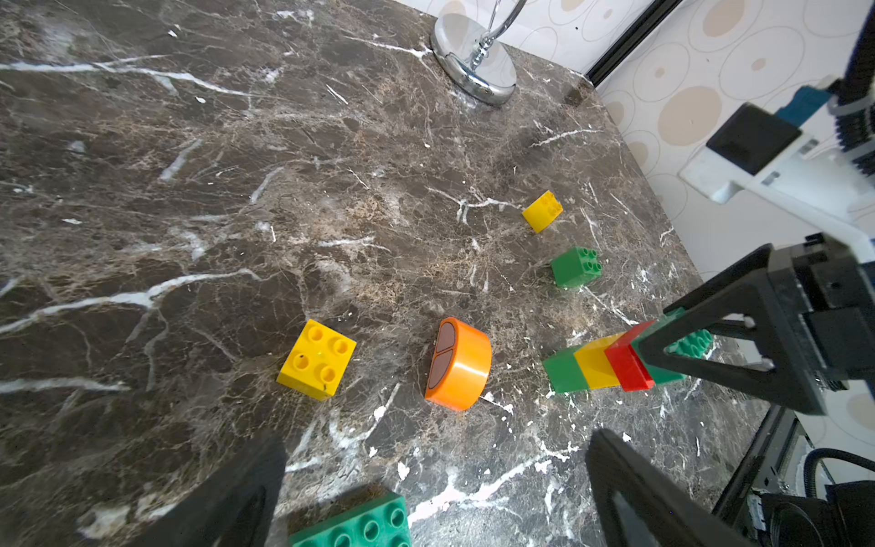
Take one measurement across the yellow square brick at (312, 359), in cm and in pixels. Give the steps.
Physical span ~ 3.2 cm
Endpoints: (291, 349), (343, 375)
Span in pixels = sqrt((343 - 291)**2 + (375 - 349)**2) = 58 px
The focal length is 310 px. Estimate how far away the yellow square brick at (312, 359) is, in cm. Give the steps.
Distance = focal length * physical span / span in pixels = 310 * 3.2 / 58 = 17.1 cm
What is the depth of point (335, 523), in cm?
17.0
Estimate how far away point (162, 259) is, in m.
0.189
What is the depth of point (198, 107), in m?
0.236
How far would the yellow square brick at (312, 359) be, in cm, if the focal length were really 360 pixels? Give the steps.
Distance = focal length * physical span / span in pixels = 360 * 3.2 / 58 = 19.9 cm
